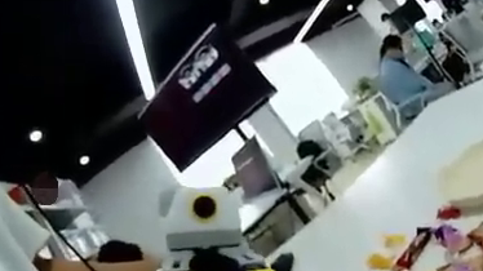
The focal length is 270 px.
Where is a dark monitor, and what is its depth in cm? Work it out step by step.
Pixel: (257, 178)
Endpoints: (241, 147), (263, 192)
Size in the image = √((263 - 241)² + (192 - 147)²) = 50 px
Physical size ≈ 21.5 cm
Depth = focal length · physical size / size in the image = 270 · 21.5 / 50 = 116.1 cm
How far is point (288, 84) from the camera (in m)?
5.349
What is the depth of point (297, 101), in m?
5.297
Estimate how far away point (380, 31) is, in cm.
498.5
